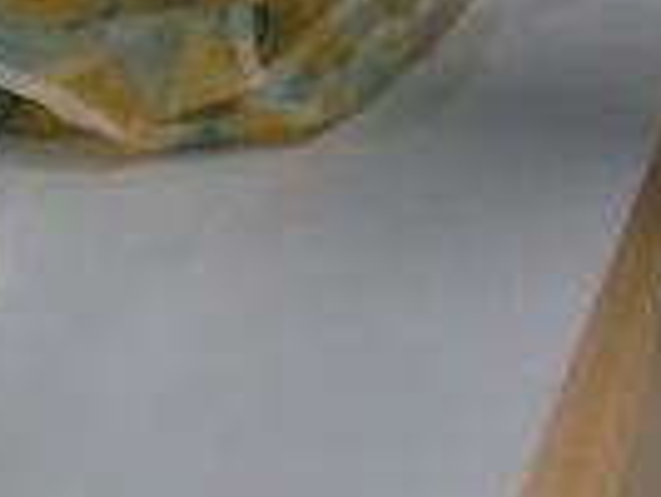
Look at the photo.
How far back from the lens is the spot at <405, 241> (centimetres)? 31.9
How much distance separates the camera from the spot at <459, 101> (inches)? 15.9
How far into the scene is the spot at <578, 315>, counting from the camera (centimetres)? 30.0
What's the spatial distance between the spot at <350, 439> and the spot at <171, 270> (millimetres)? 74
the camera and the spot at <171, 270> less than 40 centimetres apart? Yep
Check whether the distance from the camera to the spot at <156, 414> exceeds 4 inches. Yep
